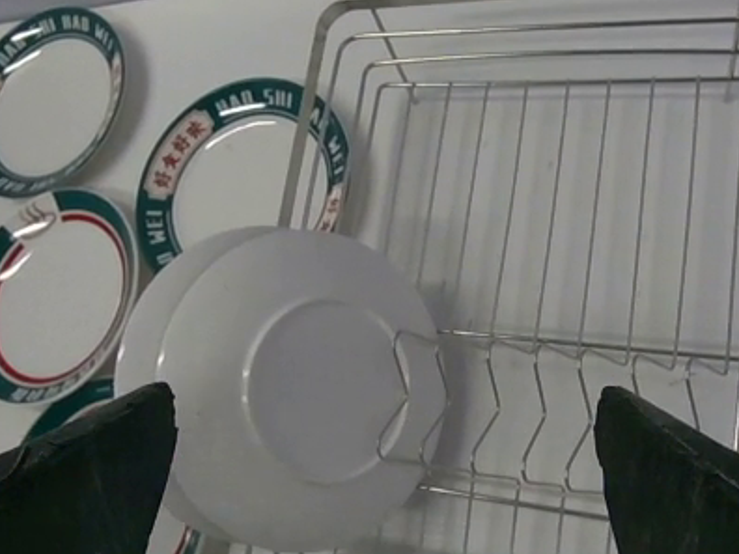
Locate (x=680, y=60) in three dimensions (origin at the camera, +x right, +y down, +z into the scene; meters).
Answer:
(0.222, -0.154, 0.517)

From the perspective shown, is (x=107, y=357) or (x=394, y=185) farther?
(x=107, y=357)

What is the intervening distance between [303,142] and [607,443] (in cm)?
39.5

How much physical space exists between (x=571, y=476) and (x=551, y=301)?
12.0 centimetres

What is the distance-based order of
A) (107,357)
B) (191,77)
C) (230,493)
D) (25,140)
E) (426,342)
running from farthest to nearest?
1. (25,140)
2. (191,77)
3. (107,357)
4. (426,342)
5. (230,493)

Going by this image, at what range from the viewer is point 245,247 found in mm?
435

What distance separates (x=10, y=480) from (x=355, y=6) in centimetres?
46.9

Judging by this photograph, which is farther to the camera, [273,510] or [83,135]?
[83,135]

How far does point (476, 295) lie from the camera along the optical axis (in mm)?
528

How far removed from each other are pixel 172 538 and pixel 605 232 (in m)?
0.400

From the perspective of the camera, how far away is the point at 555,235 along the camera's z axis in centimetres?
51.8

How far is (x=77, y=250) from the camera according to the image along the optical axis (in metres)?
0.679

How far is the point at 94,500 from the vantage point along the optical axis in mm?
113

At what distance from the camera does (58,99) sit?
739mm

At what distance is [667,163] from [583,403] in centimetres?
17.7

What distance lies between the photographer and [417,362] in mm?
459

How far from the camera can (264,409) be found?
1.319 feet

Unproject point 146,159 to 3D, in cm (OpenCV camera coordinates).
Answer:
(-20.2, -10.6, 68.3)

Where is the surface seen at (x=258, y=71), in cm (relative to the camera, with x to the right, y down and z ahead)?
(-9.7, -18.0, 66.0)

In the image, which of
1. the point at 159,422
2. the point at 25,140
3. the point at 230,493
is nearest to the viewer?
the point at 159,422

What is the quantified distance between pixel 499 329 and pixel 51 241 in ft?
1.410

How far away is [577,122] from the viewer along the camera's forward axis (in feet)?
1.752

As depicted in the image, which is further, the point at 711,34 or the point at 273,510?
the point at 711,34
